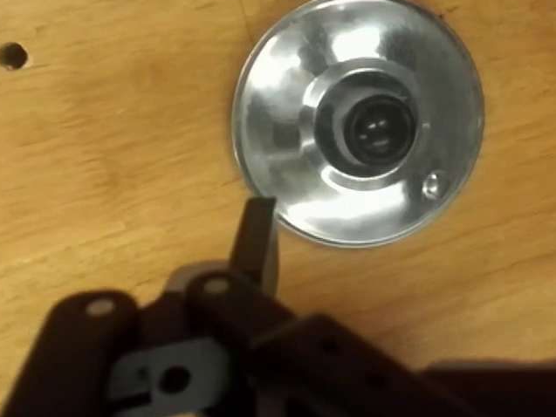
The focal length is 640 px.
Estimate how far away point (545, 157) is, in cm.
26.5
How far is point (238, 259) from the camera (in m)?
0.125
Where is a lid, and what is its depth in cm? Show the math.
Position in the image: (281, 134)
Edge pixels: (271, 29), (447, 205)
Size in pixels = sqrt((447 - 271)**2 + (205 - 29)**2) = 249 px
Physical size ~ 9.7 cm
Depth = focal length * physical size / size in pixels = 640 * 9.7 / 249 = 24.9 cm
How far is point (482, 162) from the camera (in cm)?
26.0
